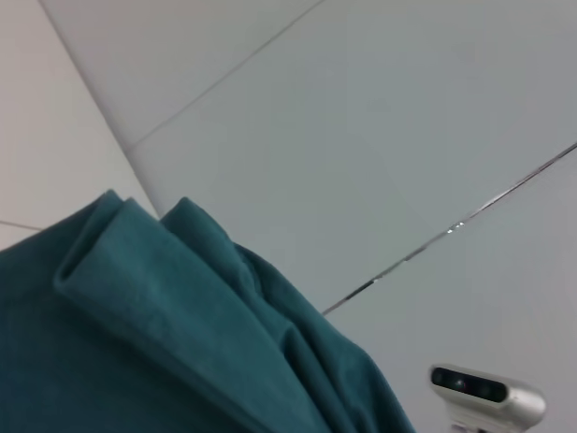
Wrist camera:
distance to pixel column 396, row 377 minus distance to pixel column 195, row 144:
-13.8 cm
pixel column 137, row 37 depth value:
92.6 cm
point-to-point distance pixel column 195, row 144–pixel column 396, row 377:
44.8 cm
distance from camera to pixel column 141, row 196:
84.9 cm
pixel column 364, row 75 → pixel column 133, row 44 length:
38.5 cm
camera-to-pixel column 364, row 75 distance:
81.0 cm
